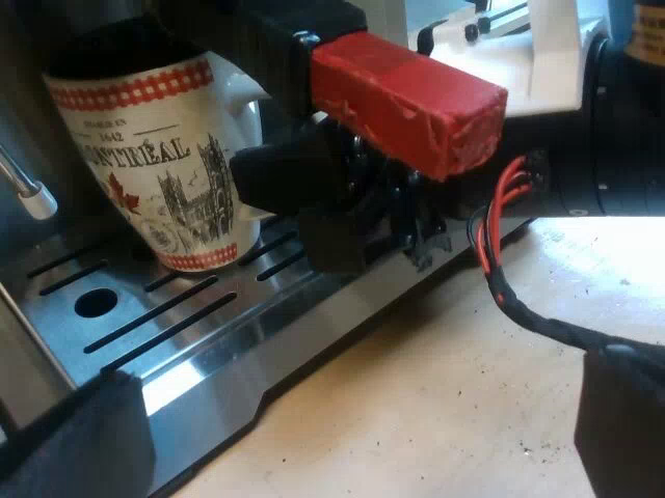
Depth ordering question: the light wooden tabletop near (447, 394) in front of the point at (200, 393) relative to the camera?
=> No
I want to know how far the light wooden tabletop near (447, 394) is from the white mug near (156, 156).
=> My estimate is 17.5 centimeters.
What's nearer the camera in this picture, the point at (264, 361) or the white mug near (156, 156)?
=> Pretty sure it's the white mug near (156, 156).
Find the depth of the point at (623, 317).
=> Depth: 33.8 centimeters.
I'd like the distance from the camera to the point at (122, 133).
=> The depth is 23.0 centimeters.
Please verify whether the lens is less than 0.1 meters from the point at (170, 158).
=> No
